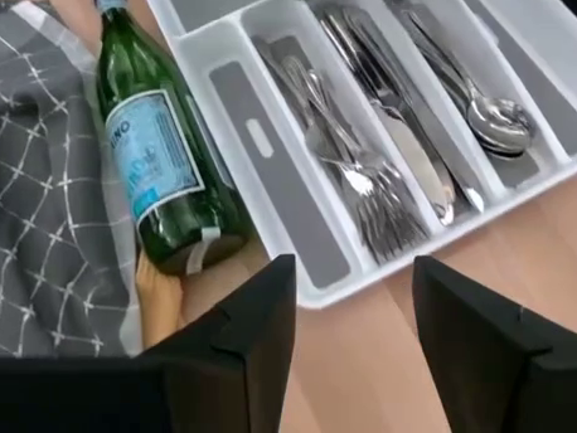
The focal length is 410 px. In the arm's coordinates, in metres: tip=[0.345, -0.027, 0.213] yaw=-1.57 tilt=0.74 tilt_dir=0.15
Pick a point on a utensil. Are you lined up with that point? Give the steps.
Utensil: pixel (499, 118)
Where the gripper would land, going straight down: (372, 332)
Gap right in the image ~ 0.107 m
Gap up in the image ~ 0.159 m
Image right, in the arm's axes = (cos(yaw), sin(yaw)) = (cos(-1.57), sin(-1.57)) = (0.001, -1.000)
Image up, in the arm's axes = (-sin(yaw), cos(yaw)) = (1.000, 0.001)
Move = gap right * image right + gap up * image up = 0.107 * (0.001, -1.000) + 0.159 * (1.000, 0.001) = (0.159, -0.107) m
Goal = tip + move = (0.345, -0.027) + (0.159, -0.107) = (0.504, -0.134) m
Distance to move = sqrt(0.159**2 + (-0.107)**2) = 0.192 m
Lined up (within 0.02 m)? 0.192 >= 0.02, so no
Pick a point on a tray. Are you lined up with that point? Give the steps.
Tray: pixel (536, 57)
Where the gripper would land, going straight down: (372, 332)
Gap right in the image ~ 0.158 m
Gap up in the image ~ 0.239 m
Image right, in the arm's axes = (cos(yaw), sin(yaw)) = (cos(-1.57), sin(-1.57)) = (0.001, -1.000)
Image up, in the arm's axes = (-sin(yaw), cos(yaw)) = (1.000, 0.001)
Move = gap right * image right + gap up * image up = 0.158 * (0.001, -1.000) + 0.239 * (1.000, 0.001) = (0.239, -0.158) m
Goal = tip + move = (0.345, -0.027) + (0.239, -0.158) = (0.584, -0.185) m
Distance to move = sqrt(0.239**2 + (-0.158)**2) = 0.287 m
Lined up (within 0.02 m)? 0.287 >= 0.02, so no
